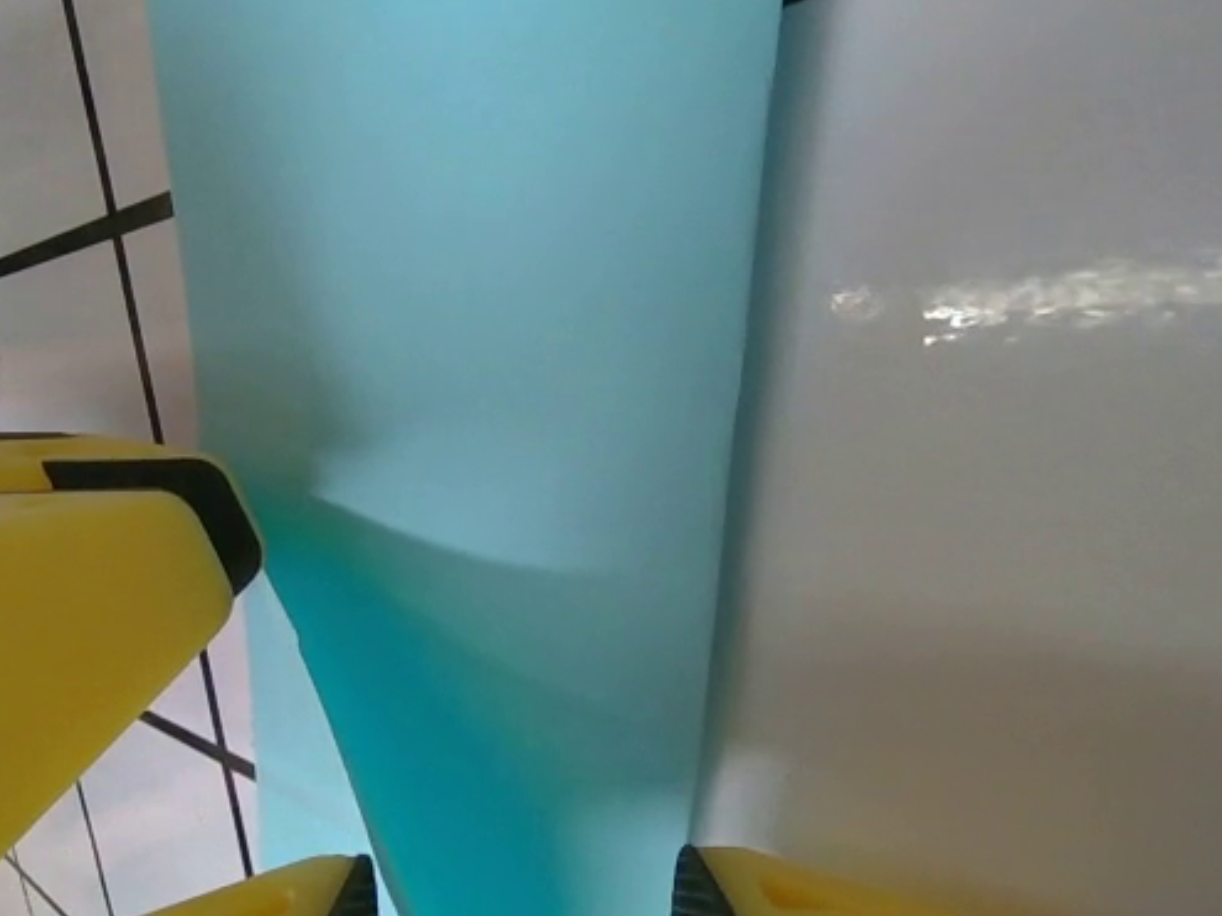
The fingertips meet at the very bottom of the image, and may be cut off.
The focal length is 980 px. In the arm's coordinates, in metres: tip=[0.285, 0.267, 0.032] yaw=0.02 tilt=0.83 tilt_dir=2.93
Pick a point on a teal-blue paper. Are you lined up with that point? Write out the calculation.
Teal-blue paper: pixel (465, 159)
Where the gripper would land if it went straight down: (657, 820)
Offset right in the picture ≈ -0.026 m
Offset up in the picture ≈ 0.069 m
Picture right, in the arm's axes = (cos(yaw), sin(yaw)) = (cos(0.02), sin(0.02)) = (1.000, 0.020)
Picture up, in the arm's axes = (-sin(yaw), cos(yaw)) = (-0.020, 1.000)
Move = offset right × picture right + offset up × picture up = -0.026 × (1.000, 0.020) + 0.069 × (-0.020, 1.000) = (-0.027, 0.068) m
New position = tip + move = (0.285, 0.267) + (-0.027, 0.068) = (0.258, 0.335) m
Length of the move = √((-0.027)² + 0.068²) = 0.073 m
Lined up (within 0.02 m)? 0.073 ≥ 0.02, so no
